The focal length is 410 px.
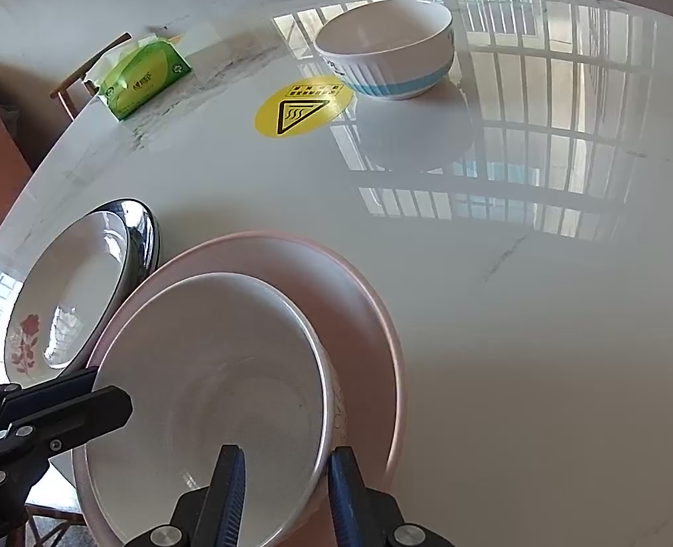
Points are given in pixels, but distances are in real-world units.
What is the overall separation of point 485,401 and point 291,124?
0.911 feet

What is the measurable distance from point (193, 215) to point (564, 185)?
0.280 metres

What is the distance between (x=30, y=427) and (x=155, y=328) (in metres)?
0.069

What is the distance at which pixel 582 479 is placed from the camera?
144 mm

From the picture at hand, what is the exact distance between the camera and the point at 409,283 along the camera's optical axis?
0.227 m

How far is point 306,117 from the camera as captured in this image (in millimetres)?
346

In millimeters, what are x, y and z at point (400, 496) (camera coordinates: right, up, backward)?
(33, -101, -167)

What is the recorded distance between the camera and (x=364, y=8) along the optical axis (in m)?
0.318

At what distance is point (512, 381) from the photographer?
0.180 m

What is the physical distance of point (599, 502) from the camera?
136 mm

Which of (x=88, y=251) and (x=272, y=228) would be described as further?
(x=88, y=251)

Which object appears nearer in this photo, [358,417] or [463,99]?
[358,417]

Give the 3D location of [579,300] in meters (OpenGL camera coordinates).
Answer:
(0.130, -0.008, -0.190)

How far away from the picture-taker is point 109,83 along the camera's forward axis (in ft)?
1.601

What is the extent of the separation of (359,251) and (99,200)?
336mm

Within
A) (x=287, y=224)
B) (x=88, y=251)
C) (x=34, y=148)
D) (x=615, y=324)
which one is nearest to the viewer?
(x=615, y=324)

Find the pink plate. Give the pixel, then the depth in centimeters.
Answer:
(366, 328), 13.7 centimeters

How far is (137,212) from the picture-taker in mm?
301
